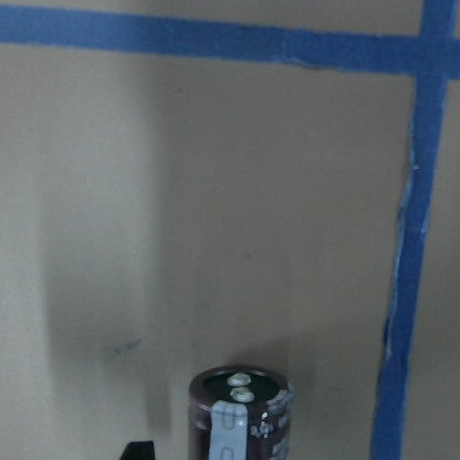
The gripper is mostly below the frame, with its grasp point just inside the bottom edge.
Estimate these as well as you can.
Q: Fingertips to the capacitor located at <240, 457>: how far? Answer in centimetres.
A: 3.2
